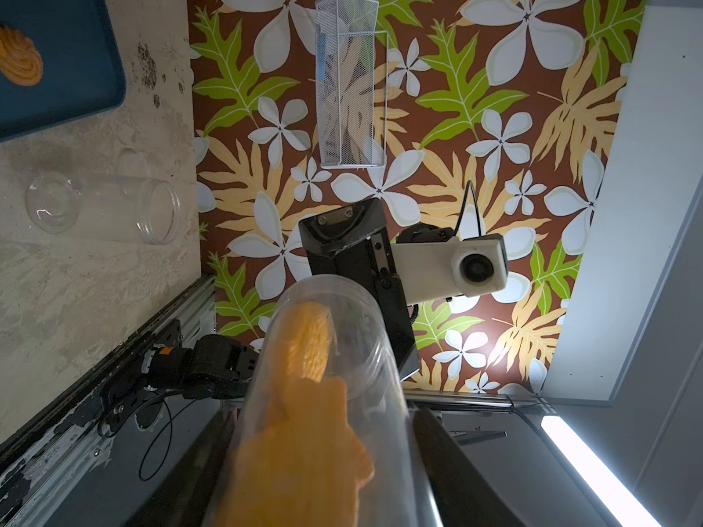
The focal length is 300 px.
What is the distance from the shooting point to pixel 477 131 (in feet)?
2.284

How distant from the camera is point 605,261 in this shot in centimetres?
81.5

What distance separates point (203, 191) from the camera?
2.269ft

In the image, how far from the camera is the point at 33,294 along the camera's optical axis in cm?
26.3

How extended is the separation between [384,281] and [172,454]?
2.014 ft

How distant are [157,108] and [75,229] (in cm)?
24.8

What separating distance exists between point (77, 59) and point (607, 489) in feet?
3.526

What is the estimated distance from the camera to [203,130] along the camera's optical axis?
65.7 centimetres

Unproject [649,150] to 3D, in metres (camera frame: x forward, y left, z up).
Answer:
(0.747, -0.678, 0.243)

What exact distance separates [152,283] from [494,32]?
0.823 metres

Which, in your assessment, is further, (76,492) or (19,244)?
(76,492)

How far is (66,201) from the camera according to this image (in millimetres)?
293

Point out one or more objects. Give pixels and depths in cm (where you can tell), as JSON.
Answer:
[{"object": "empty jar", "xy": [105, 211]}, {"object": "swirl biscuit", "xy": [19, 60], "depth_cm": 22.4}]

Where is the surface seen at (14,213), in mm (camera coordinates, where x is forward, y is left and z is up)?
(241, 310, 43)

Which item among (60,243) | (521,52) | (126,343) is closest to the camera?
(60,243)

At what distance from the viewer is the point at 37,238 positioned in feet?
0.868

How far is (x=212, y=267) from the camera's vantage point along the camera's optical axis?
740mm

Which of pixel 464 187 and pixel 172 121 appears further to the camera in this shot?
pixel 464 187
